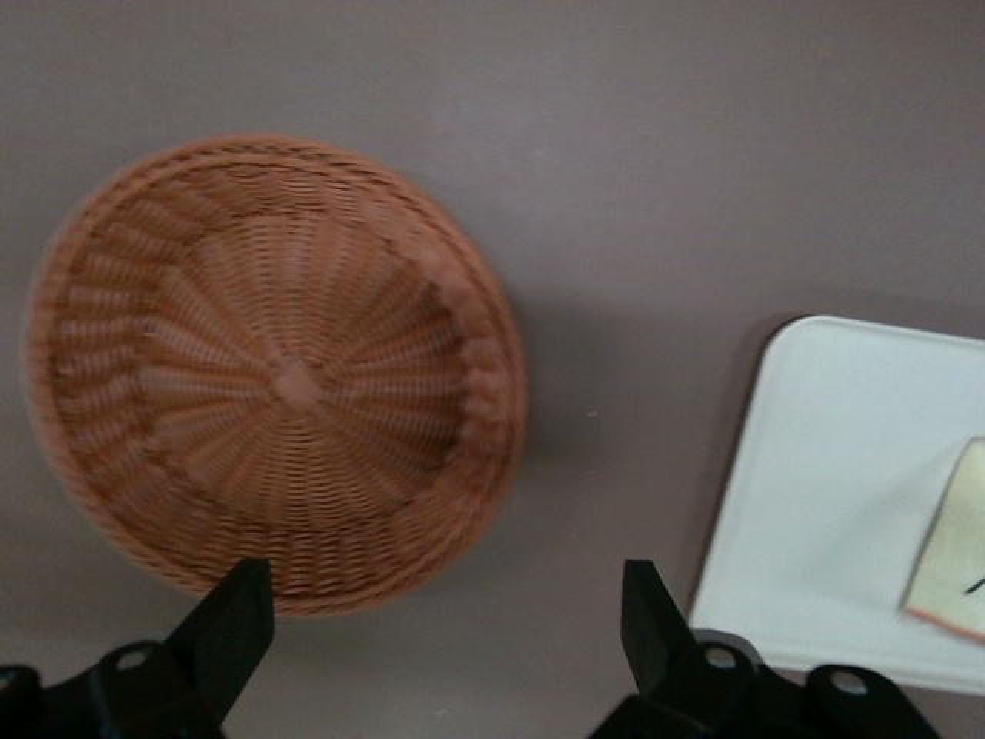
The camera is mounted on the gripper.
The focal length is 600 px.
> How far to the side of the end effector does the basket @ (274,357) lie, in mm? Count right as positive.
-131
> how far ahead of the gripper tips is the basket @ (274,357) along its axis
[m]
0.232
